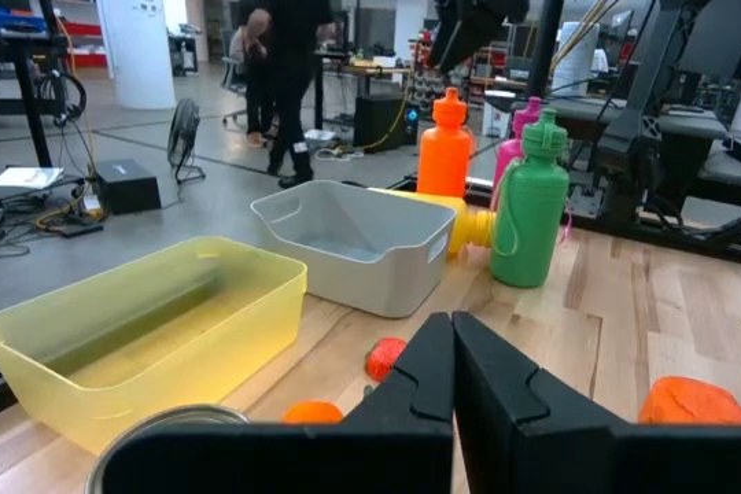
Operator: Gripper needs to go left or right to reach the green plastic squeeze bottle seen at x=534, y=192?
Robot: right
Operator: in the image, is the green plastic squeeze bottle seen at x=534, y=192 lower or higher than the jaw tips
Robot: higher
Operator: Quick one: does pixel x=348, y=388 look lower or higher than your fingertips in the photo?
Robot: lower
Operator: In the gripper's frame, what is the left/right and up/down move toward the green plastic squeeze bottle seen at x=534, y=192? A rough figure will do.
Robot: right by 0.12 metres, down by 0.05 metres
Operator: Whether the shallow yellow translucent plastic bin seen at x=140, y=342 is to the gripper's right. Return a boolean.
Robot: false
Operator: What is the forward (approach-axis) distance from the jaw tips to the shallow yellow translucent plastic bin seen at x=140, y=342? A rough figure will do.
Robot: 0.22 metres
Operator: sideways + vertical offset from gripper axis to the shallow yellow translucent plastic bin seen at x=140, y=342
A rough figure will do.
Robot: left by 0.23 metres, down by 0.14 metres
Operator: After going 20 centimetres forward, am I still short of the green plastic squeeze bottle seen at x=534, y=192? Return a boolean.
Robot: true
